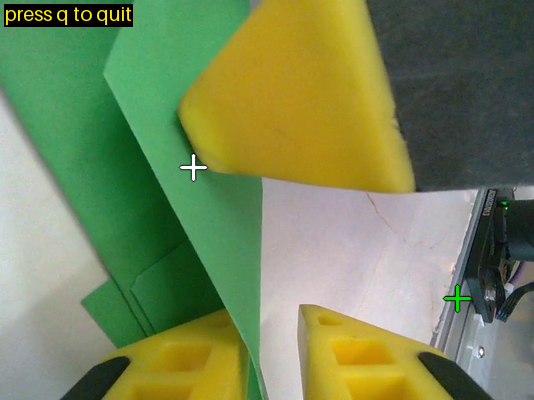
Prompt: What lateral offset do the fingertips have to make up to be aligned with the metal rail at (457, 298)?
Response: Best guess: 15.0 cm to the right.

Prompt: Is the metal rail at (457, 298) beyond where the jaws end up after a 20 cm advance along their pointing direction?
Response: no

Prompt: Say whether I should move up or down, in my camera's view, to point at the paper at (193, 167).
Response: Up, toward the paper at (193, 167).

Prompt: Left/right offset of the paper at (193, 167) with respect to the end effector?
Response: 1.7 cm to the left or so.

